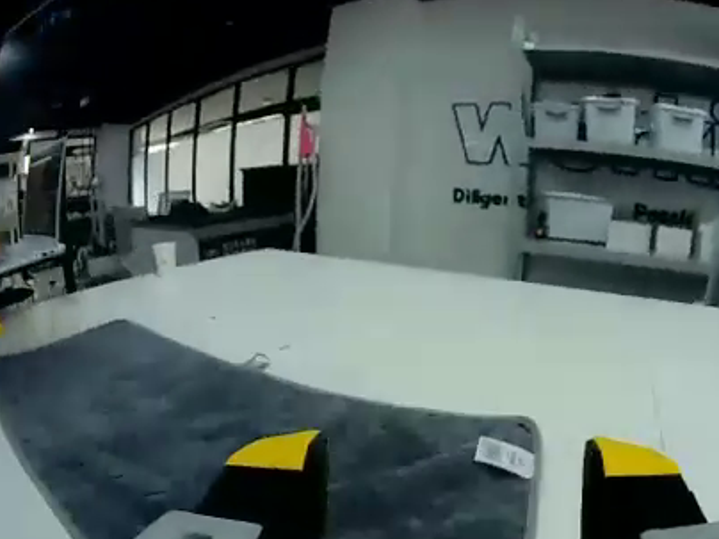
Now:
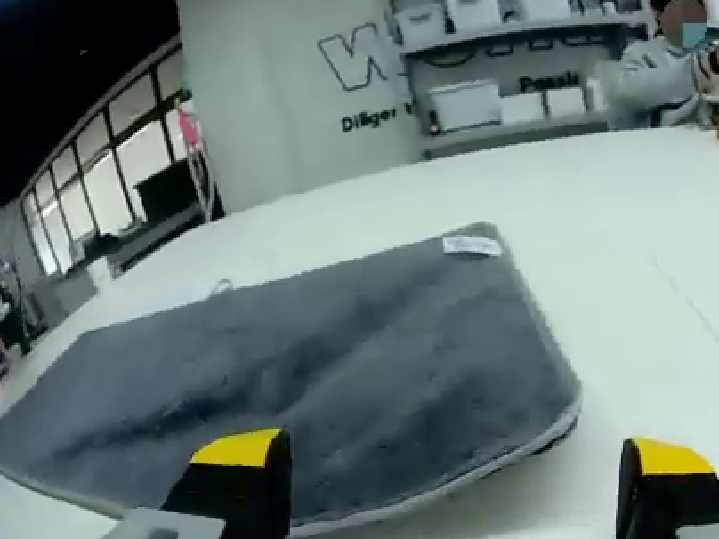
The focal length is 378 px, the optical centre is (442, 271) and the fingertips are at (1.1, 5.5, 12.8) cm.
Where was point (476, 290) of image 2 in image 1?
[485, 515]
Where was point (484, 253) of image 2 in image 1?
[514, 472]
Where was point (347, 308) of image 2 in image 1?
[352, 471]
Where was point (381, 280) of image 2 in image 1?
[403, 456]
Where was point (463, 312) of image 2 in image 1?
out of view
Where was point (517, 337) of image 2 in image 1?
out of view
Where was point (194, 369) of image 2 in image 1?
[194, 451]
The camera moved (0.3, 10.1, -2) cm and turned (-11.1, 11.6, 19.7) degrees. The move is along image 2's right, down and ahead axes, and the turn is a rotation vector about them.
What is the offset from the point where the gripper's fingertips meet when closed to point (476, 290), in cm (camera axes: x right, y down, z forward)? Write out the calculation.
Same point in image 1: (485, 515)
Lens distortion: too large to triangulate
Depth ~ 27.4 cm
Right of the camera = (x - centre x) * depth / focal length = (476 - 442) * 27.4 / 378 = 2.5 cm
Down from the camera = (y - centre y) * depth / focal length = (290 - 271) * 27.4 / 378 = 1.4 cm
Offset = (right, down, depth) - fingertips = (2.5, 1.4, 27.4) - (1.1, 5.5, 12.8) = (1.4, -4.1, 14.6) cm
If I closed now, would that point be between the fingertips? no
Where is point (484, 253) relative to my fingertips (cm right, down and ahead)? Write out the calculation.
Same point in image 1: (514, 472)
Lens distortion: too large to triangulate
Depth ~ 33.3 cm
Right of the camera = (x - centre x) * depth / focal length = (484 - 442) * 33.3 / 378 = 3.7 cm
Down from the camera = (y - centre y) * depth / focal length = (253 - 271) * 33.3 / 378 = -1.6 cm
Offset = (right, down, depth) - fingertips = (3.7, -1.6, 33.3) - (1.1, 5.5, 12.8) = (2.6, -7.1, 20.5) cm
If I closed now, would that point be between the fingertips? no
